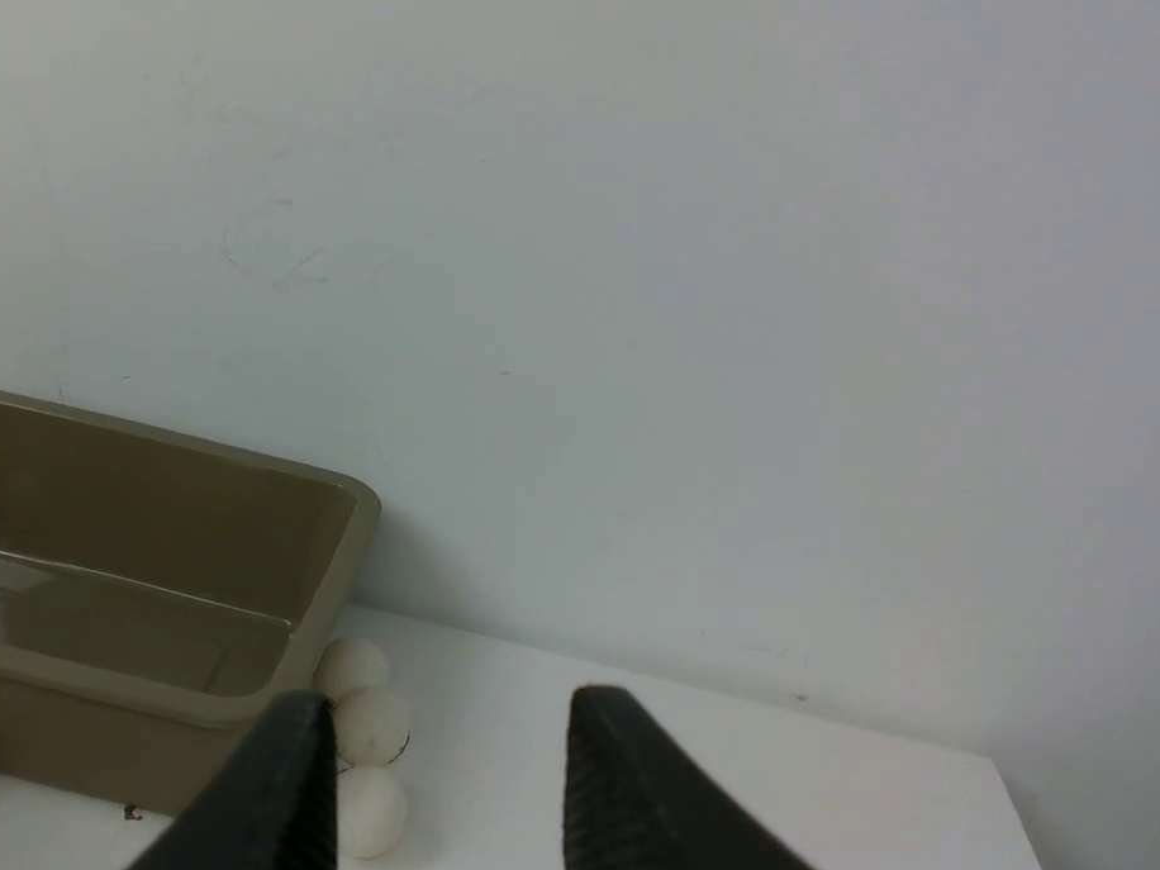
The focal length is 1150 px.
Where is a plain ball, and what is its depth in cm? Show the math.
Pixel: (374, 806)
Edges: (372, 768), (372, 857)
Apparent size = 857 − 768 = 89 px
Physical size ≈ 3.9 cm
Depth = focal length × physical size / apparent size = 1150 × 3.9 / 89 = 50.4 cm
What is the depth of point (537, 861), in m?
0.545
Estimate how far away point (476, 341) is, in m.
0.623
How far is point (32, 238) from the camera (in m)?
0.637
